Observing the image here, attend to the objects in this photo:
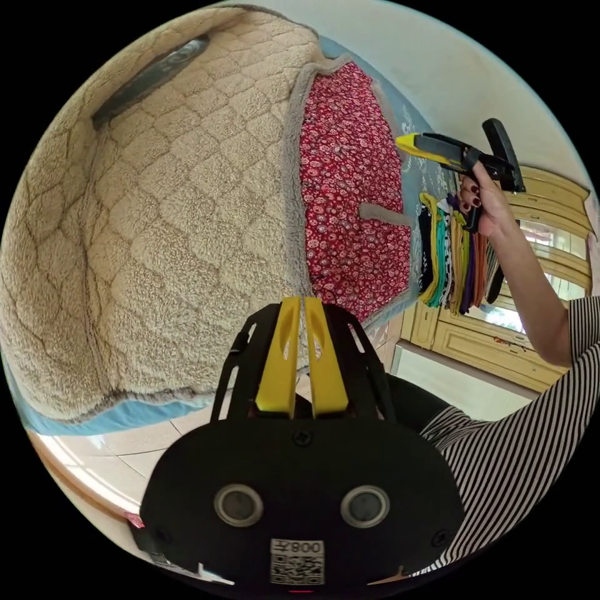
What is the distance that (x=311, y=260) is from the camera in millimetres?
231

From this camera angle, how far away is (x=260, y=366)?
0.248 ft

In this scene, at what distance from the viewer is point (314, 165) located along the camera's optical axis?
19.4cm

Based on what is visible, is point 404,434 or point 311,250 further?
point 311,250

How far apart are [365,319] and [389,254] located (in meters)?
0.132

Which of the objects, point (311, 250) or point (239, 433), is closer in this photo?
point (239, 433)

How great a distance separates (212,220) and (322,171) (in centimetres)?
16.2

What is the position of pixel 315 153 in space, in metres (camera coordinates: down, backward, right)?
(-0.213, -0.190, 0.018)

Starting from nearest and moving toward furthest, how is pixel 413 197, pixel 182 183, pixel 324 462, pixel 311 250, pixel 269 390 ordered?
pixel 324 462
pixel 269 390
pixel 182 183
pixel 311 250
pixel 413 197

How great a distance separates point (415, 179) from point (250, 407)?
2.276 feet

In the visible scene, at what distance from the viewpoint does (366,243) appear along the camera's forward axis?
0.272 metres

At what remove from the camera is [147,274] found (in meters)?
0.140

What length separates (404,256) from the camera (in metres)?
0.326

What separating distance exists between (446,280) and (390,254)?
0.347 meters

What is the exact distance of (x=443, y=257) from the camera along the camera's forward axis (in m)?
0.454

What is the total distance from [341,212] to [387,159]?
207 millimetres

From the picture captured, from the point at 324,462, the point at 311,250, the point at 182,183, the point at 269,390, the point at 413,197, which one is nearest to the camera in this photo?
the point at 324,462

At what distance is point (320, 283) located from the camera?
246 mm

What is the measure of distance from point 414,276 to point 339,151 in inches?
17.45

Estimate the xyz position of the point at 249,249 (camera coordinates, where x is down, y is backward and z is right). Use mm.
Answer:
(-65, -191, -62)

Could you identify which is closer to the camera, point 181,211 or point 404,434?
point 404,434

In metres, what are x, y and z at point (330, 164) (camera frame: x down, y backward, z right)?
(-0.205, -0.203, 0.039)

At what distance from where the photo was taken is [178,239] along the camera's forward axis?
0.151 meters
